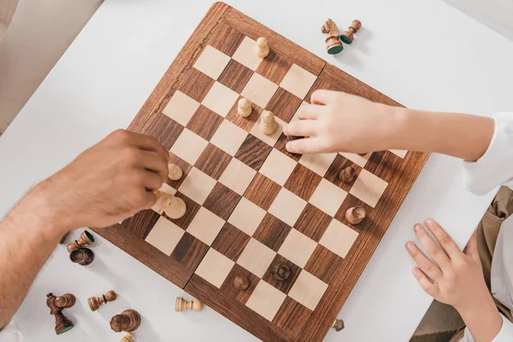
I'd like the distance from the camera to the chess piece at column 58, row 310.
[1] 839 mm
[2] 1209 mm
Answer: 1
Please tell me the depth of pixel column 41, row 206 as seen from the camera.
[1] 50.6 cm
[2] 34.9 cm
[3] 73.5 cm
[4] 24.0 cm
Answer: 3
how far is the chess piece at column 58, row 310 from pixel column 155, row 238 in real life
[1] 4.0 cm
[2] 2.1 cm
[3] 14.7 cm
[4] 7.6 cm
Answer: 3
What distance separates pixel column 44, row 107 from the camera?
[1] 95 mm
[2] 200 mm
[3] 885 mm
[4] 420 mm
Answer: 3
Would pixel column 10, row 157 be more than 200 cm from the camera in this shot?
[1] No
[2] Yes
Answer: 1
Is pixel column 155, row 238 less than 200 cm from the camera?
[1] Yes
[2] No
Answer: 1
